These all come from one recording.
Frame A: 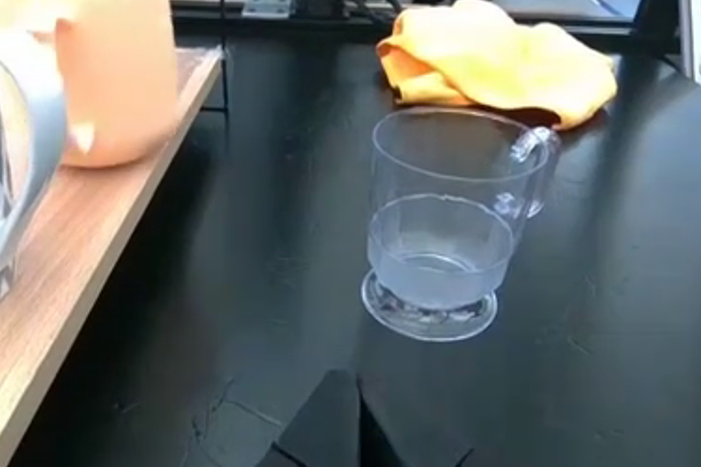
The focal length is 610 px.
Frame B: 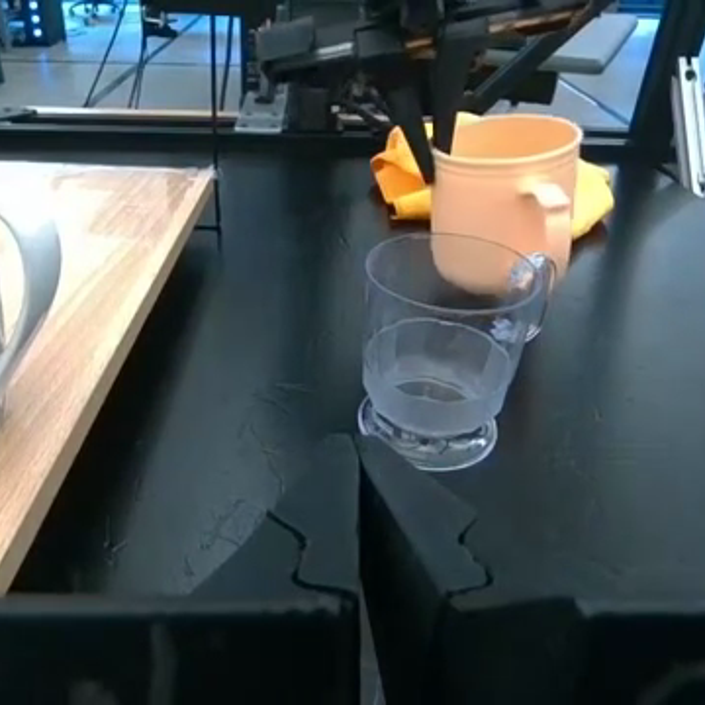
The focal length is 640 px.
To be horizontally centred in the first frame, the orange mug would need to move right.
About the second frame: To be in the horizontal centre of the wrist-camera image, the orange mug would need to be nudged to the left.
